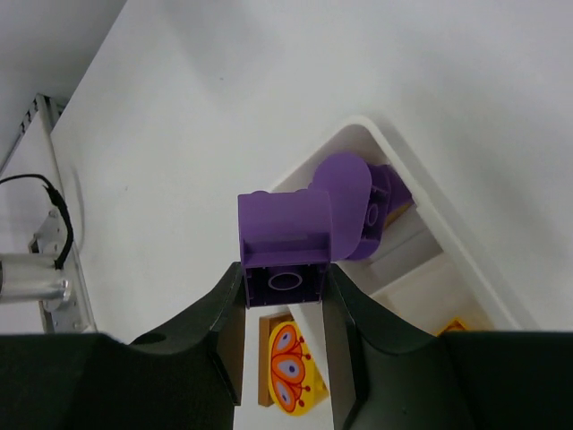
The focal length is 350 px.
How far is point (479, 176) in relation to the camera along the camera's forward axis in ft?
0.693

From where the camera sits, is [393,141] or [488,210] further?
[393,141]

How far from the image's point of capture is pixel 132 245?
417mm

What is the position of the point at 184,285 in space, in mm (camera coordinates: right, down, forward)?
(-110, 67, 357)

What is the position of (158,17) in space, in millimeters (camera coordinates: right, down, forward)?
(-162, -245, 422)

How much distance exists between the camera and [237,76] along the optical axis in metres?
0.336

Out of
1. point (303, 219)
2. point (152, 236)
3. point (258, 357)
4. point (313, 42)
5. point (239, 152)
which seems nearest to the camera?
point (258, 357)

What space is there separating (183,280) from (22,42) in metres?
0.498

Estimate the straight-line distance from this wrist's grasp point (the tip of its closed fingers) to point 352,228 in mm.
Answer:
60

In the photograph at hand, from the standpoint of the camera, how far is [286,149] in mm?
296

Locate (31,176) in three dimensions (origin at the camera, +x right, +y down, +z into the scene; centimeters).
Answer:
(-41.0, -6.8, 54.6)

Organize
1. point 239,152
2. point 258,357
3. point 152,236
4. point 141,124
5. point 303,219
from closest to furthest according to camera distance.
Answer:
point 258,357, point 303,219, point 239,152, point 152,236, point 141,124

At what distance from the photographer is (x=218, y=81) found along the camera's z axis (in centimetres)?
35.2

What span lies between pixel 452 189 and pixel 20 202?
2.292ft

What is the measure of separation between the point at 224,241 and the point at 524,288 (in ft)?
0.776

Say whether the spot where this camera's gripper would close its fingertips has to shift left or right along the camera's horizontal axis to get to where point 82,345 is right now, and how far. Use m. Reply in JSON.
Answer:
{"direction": "left", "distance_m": 0.017}

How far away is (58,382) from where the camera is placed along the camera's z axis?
31 mm

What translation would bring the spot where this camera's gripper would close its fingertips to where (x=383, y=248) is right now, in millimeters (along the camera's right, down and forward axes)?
(65, -2, 92)

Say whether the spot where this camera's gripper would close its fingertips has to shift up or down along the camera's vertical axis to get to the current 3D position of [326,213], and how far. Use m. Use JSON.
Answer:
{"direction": "up", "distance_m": 0.024}

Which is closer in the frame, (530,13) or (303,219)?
(303,219)

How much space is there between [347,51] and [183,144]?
0.646ft

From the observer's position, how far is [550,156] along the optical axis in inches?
7.54

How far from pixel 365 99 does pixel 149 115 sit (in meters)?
0.278

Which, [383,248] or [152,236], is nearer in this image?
[383,248]

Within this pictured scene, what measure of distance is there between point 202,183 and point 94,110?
0.880 feet

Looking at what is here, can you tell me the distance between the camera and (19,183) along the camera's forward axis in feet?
2.024

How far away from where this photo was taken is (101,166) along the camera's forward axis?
47.4 centimetres
